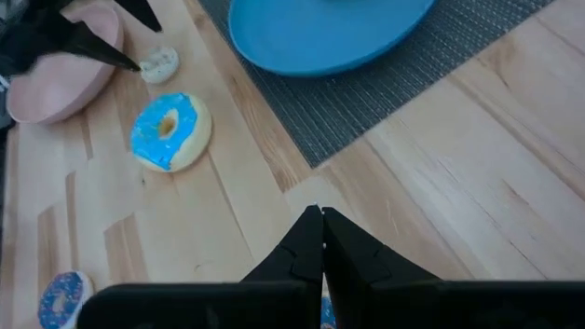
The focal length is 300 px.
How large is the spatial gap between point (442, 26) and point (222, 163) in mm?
222

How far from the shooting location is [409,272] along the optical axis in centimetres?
6.1

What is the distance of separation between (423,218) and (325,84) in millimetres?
140

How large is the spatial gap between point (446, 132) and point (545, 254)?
0.305 feet

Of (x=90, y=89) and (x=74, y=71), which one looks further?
(x=74, y=71)

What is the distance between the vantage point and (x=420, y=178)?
0.211 m

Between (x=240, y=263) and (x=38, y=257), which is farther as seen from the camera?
(x=38, y=257)

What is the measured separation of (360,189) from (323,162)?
0.037 metres

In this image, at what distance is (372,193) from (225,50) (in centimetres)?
23.0

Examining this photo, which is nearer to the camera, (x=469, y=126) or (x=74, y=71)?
(x=469, y=126)

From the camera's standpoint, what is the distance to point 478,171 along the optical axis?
199 mm

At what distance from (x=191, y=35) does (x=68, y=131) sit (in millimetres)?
200

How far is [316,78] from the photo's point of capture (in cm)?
27.6

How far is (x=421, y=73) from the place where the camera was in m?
0.241

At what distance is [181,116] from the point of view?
0.276m

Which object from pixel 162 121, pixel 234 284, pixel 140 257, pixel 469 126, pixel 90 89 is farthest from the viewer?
pixel 90 89

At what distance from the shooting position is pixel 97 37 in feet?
0.856

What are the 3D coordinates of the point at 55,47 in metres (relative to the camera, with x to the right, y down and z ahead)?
(-0.181, -0.089, 0.229)

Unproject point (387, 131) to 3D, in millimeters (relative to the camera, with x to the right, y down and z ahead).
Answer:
(73, -25, 232)

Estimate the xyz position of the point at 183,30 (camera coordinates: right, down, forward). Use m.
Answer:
(-0.137, -0.169, 0.381)

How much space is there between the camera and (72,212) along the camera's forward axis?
32.3 centimetres

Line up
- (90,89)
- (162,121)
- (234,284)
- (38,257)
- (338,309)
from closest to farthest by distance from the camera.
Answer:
1. (234,284)
2. (338,309)
3. (162,121)
4. (38,257)
5. (90,89)

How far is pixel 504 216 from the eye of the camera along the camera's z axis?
0.605ft
